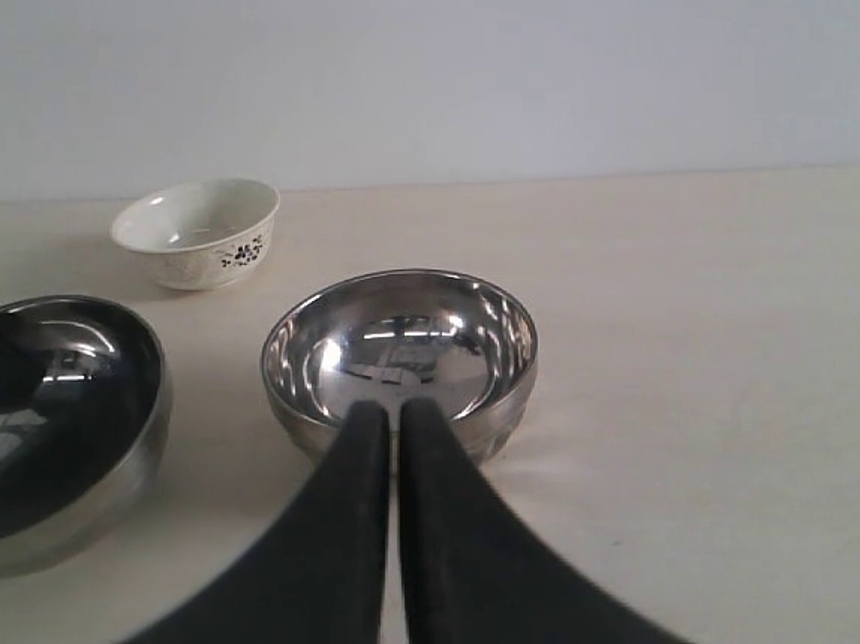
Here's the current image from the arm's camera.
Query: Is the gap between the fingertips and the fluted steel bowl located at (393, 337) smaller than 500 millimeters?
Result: yes
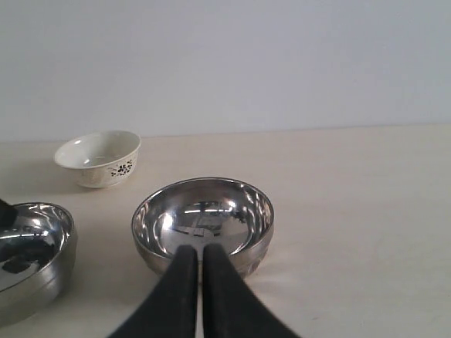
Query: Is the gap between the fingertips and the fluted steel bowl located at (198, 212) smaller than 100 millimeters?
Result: no
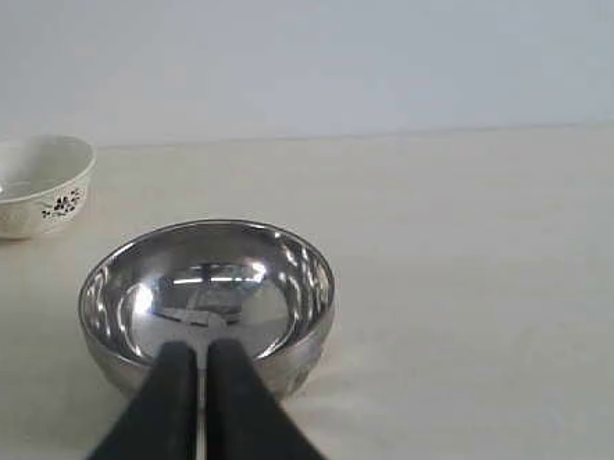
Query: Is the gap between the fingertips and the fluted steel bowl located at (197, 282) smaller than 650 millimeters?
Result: yes
